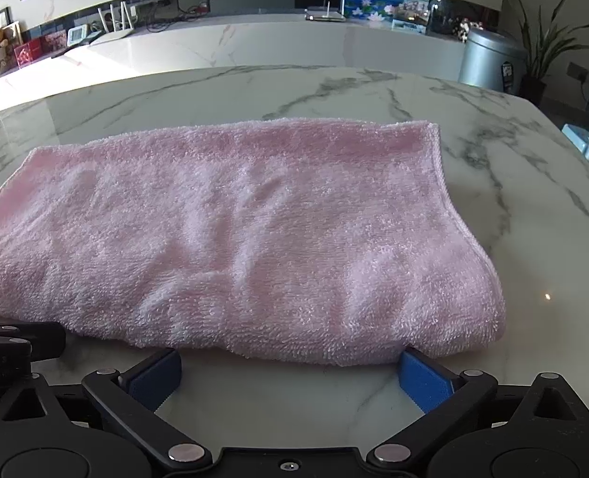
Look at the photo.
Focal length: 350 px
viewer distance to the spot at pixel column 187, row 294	144 millimetres
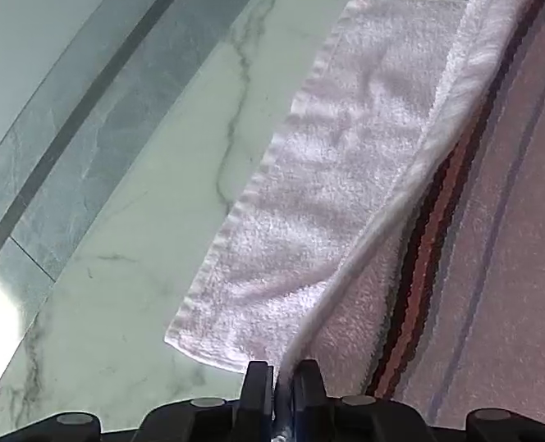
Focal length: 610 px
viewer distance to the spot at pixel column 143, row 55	1233 millimetres
